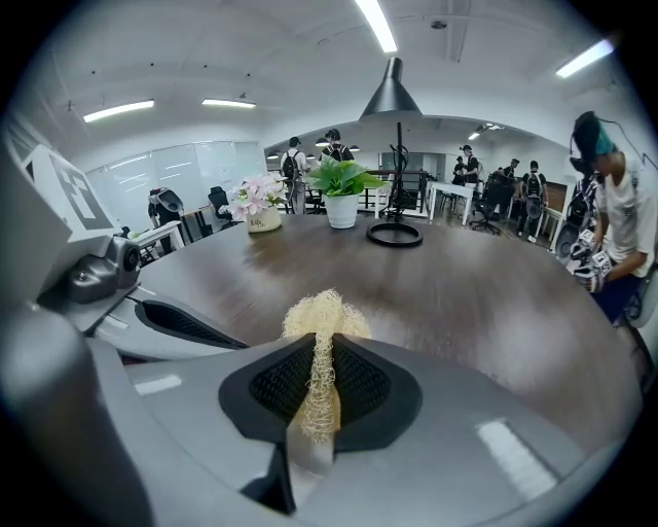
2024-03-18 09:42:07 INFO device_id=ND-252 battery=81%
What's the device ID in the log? The device ID is ND-252.
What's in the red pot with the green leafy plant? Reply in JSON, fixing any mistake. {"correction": "The pot holding the green leafy plant is white, not red.", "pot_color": "white", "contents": "green leafy plant"}
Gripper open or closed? Closed on something
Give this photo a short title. Robot gripper at a round table
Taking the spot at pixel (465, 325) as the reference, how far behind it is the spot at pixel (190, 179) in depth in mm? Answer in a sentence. Measured from the camera, the spot at pixel (190, 179) sits behind the spot at pixel (465, 325) by 2459 millimetres.
